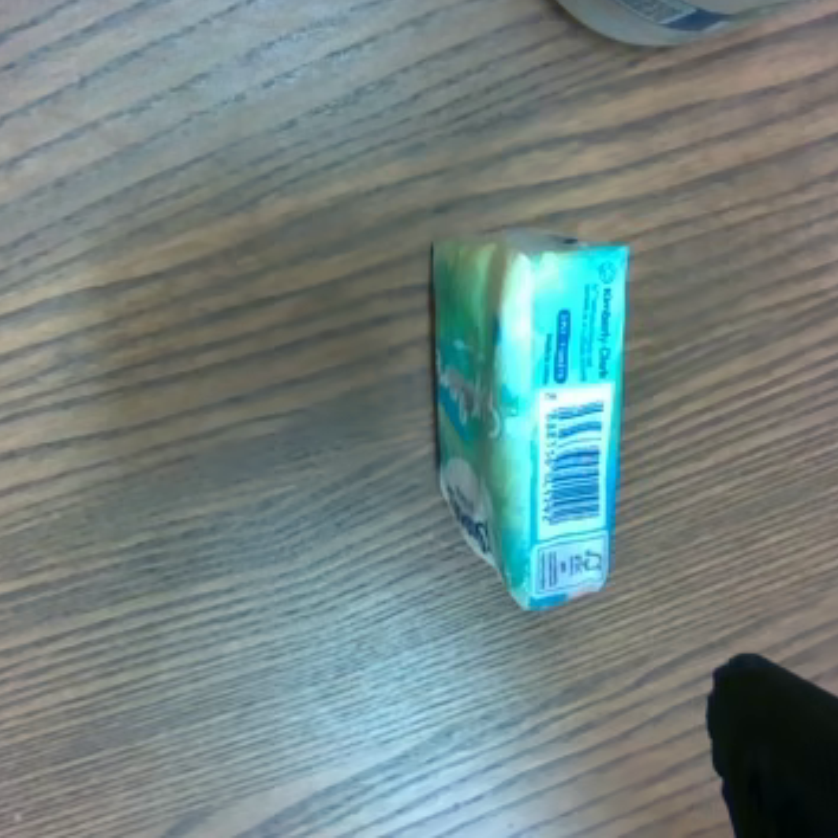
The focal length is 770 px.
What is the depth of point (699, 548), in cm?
22.2
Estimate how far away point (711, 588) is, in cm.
22.6
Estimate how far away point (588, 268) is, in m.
0.14
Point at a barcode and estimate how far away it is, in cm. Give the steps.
Location: (574, 424)
Opposite edges: (572, 532), (575, 392)
Apparent span = √((575 − 572)² + (532 − 392)²) = 140 px
True span ≈ 3.0 cm
Distance = focal length × true span / apparent span = 770 × 3.0 / 140 = 16.5 cm
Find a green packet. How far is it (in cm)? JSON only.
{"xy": [526, 282], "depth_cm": 14.5}
